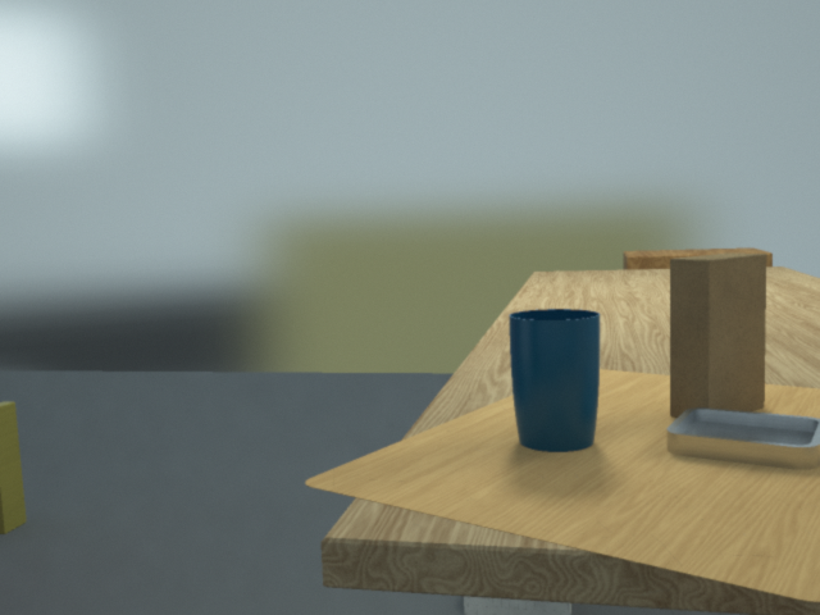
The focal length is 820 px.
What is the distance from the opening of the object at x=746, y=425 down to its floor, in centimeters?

1.0 cm.

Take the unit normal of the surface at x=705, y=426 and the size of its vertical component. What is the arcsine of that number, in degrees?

88 degrees.

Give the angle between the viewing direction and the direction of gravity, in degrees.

83 degrees.

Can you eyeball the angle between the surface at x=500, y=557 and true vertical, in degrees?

1 degree.

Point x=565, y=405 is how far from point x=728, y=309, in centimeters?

17.6 cm.

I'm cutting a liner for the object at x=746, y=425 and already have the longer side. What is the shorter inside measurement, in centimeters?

7.6 cm.

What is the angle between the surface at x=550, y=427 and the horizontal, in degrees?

84 degrees.

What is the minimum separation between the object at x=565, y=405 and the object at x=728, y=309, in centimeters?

8.9 cm.

